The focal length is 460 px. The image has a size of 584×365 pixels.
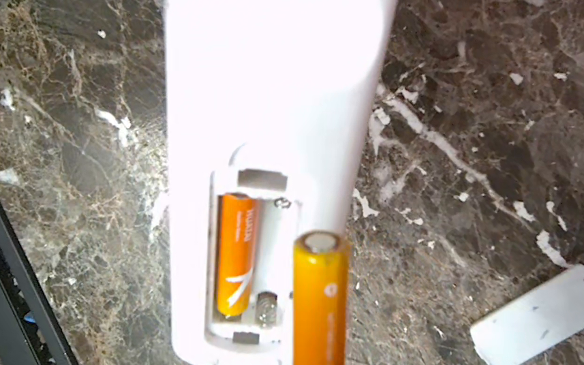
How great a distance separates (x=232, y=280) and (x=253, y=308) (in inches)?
0.64

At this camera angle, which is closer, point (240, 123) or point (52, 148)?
point (240, 123)

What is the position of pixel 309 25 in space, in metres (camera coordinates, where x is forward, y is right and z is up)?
(0.092, 0.004, 0.030)

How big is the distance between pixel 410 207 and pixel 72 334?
0.20 m

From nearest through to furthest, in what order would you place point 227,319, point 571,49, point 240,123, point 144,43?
1. point 240,123
2. point 227,319
3. point 571,49
4. point 144,43

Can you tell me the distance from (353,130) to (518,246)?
0.508 feet

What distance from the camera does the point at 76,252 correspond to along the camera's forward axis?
266mm

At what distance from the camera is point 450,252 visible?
0.23 meters

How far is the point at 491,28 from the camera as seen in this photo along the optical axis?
0.713 feet

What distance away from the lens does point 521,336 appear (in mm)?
216

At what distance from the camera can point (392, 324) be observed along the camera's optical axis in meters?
0.23

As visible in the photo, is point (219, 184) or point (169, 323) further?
point (169, 323)

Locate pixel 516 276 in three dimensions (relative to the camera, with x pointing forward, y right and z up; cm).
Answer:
(22.2, 10.9, -4.2)

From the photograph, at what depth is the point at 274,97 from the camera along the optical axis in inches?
3.99

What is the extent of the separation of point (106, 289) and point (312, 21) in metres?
0.22

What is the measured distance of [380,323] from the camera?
23.6cm

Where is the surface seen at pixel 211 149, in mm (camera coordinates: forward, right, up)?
(109, -19, 7)

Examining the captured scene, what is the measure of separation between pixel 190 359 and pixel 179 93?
0.09 meters

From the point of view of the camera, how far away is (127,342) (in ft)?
0.86

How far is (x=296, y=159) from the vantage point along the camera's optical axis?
0.361 feet

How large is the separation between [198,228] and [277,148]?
31mm

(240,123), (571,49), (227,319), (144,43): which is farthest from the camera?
(144,43)

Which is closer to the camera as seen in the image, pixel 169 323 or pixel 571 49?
pixel 571 49
